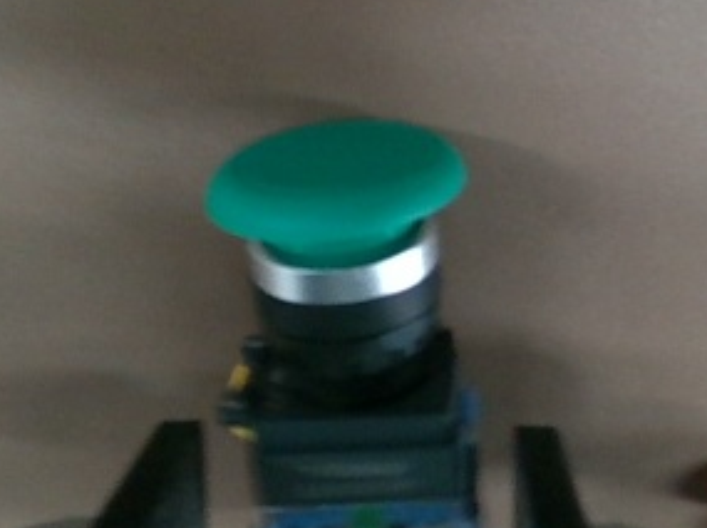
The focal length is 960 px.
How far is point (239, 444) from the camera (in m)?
0.177
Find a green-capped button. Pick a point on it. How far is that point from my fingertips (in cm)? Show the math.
Where the fingertips would meet: at (364, 479), depth ≈ 16.4 cm
Green-capped button: at (331, 194), depth ≈ 14.2 cm
Forward = object depth - fingertip depth = 14.2 - 16.4 = -2.2 cm
Right of the fingertips ≈ -0.3 cm
Down from the fingertips ≈ -5.0 cm
Total distance = sqrt(forward^2 + right^2 + down^2) = sqrt((-2.2)^2 + (-0.3)^2 + (-5.0)^2) = 5.5 cm
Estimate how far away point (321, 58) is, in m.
0.158
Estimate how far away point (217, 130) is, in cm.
16.1
